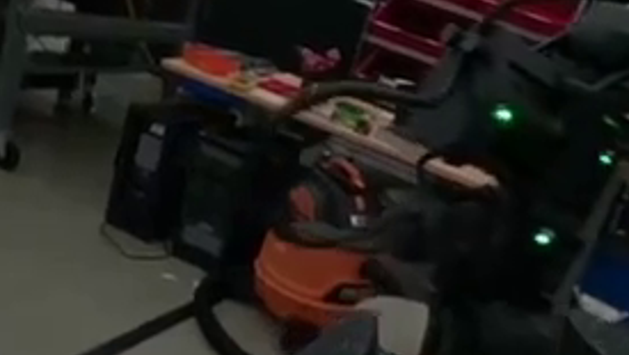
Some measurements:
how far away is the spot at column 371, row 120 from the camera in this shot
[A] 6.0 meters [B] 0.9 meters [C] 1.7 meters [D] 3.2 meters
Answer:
D
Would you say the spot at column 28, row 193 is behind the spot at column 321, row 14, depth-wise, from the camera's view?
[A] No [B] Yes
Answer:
A
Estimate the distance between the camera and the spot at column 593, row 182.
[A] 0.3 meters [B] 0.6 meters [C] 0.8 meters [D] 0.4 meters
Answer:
D
